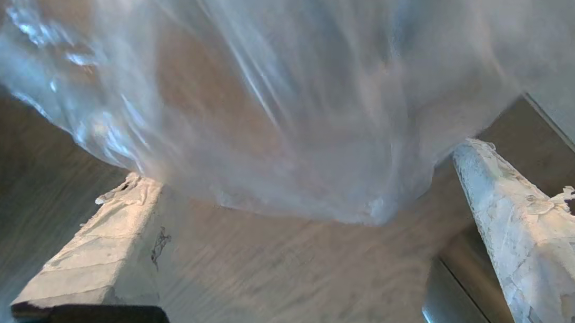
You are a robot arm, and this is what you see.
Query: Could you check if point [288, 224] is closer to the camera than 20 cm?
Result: No
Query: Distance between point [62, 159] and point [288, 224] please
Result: Around 29.3 cm
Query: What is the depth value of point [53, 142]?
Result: Around 42.5 cm
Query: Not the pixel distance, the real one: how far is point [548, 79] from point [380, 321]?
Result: Around 32.4 cm
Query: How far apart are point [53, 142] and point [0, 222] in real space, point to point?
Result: Around 14.5 cm
